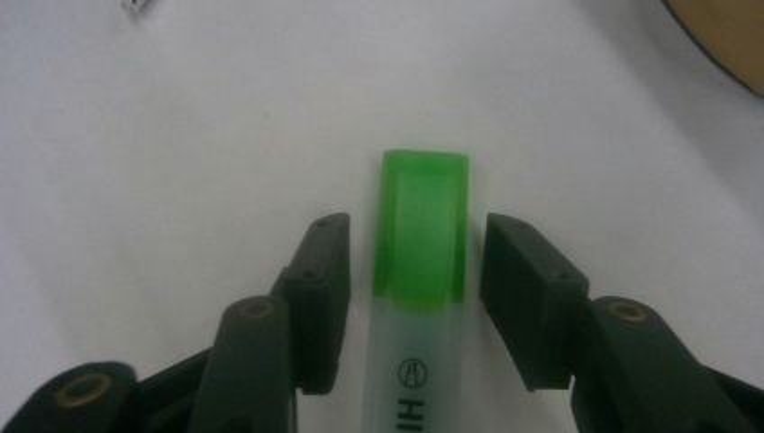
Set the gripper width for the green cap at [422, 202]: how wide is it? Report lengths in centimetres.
Roughly 2.3 centimetres.

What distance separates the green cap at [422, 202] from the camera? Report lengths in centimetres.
It's about 10.4 centimetres away.

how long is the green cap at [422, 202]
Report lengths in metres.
About 0.041 metres, I think.

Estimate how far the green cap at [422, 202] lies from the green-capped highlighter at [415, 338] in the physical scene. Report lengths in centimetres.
Best guess: 3.5 centimetres.

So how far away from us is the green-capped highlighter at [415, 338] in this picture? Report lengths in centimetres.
The camera is 10.0 centimetres from the green-capped highlighter at [415, 338].

